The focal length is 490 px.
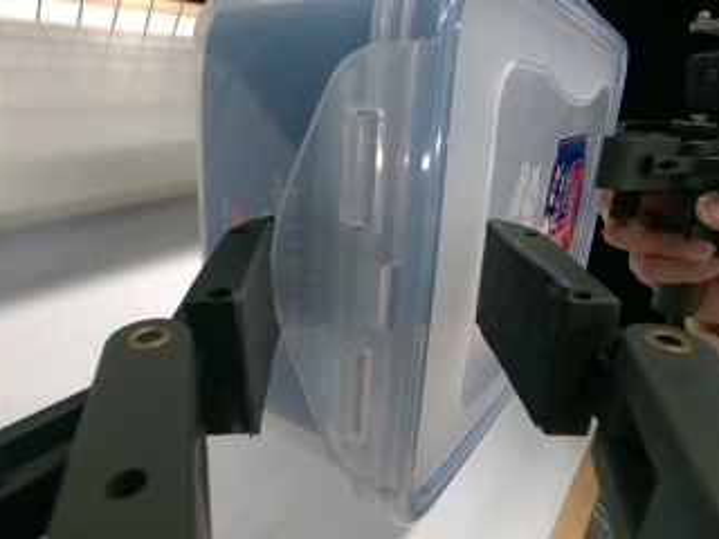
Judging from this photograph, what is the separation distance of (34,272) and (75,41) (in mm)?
193

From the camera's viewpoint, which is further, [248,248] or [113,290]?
[113,290]

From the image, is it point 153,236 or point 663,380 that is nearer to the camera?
point 663,380

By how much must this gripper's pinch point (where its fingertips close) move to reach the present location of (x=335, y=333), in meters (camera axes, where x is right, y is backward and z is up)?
(-0.008, -0.009, -0.020)

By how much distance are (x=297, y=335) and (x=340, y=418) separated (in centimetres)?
2.4

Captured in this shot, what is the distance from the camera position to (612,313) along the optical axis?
80 mm

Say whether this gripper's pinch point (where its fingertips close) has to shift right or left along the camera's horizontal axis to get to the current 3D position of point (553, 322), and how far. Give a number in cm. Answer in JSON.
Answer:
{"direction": "right", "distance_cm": 3.1}

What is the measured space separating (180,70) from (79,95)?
101mm

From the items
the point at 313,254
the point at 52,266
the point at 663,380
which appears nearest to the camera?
the point at 663,380

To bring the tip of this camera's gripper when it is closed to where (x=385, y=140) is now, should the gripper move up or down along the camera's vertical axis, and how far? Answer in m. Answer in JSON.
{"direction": "up", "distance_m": 0.021}

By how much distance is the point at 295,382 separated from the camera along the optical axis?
0.458 ft

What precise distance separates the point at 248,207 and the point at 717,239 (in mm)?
261

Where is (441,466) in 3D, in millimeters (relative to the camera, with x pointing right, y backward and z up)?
(27, -159, -64)

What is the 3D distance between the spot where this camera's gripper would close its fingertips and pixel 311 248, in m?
0.015

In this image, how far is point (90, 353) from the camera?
0.713ft

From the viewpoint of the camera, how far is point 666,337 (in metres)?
0.076

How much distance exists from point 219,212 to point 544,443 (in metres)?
0.299

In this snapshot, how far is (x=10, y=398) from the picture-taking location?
189 mm

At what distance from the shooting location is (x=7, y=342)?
0.201 meters

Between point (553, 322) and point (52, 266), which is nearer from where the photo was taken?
point (553, 322)

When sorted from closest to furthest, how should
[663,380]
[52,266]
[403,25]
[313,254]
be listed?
[663,380]
[403,25]
[313,254]
[52,266]

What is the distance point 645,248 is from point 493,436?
0.490 ft

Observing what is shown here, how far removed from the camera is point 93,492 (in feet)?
0.162

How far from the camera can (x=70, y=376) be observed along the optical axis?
0.679 ft

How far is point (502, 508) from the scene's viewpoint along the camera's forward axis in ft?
0.948

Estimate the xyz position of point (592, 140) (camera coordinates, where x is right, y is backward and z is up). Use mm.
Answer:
(111, -235, 62)

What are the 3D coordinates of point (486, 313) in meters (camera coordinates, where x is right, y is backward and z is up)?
(0.030, -0.115, -0.010)
